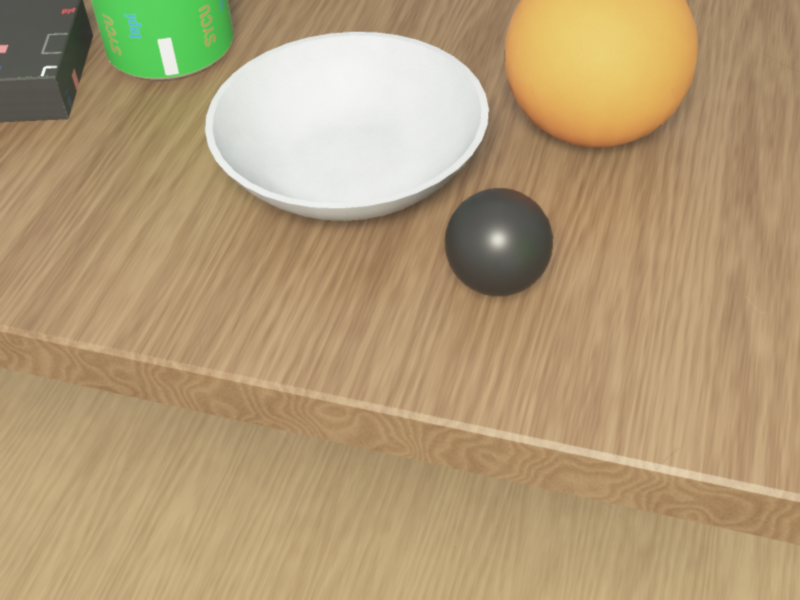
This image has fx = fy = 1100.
- What's the z-distance of the surface at (466, 88) from the camera in cm? Number only.
= 49.2
- How far is the surface at (21, 35) from where the picture was taken in cm? Number only.
= 54.0
- What's the range from the camera to the surface at (236, 102) in cm? Number only.
= 49.7
- Calculate the distance from the surface at (236, 102) to the ball at (498, 242). I need it in cm. Number only.
= 15.5
- Is the ball at (498, 242) farther from the camera than the bowl at (347, 124)? Return a boolean.
= False
- Of the surface at (712, 70) and the surface at (46, 565), is the latter farther from the camera? Return a boolean.
= True
- Taking the surface at (583, 75) as the reference, how far behind it is the surface at (214, 59) in depth in cm? Number only.
= 10.2
